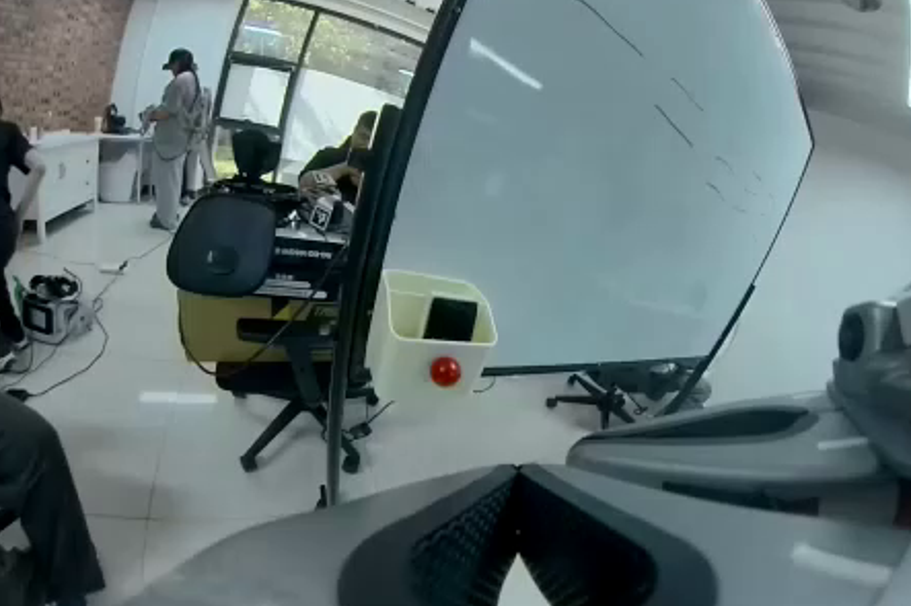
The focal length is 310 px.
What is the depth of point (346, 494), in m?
0.92
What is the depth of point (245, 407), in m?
1.00
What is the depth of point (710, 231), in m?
0.62
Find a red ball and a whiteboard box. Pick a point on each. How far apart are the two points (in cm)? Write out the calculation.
Red ball: pixel (445, 370), depth ≈ 31.1 cm
Whiteboard box: pixel (399, 356), depth ≈ 29.5 cm
Gap in the image plane ≈ 4.6 cm
Depth gap = 31.1 - 29.5 = 1.6 cm
Straight-line distance = sqrt(gap in the image plane^2 + depth gap^2) = sqrt(4.6^2 + 1.6^2) = 4.9 cm
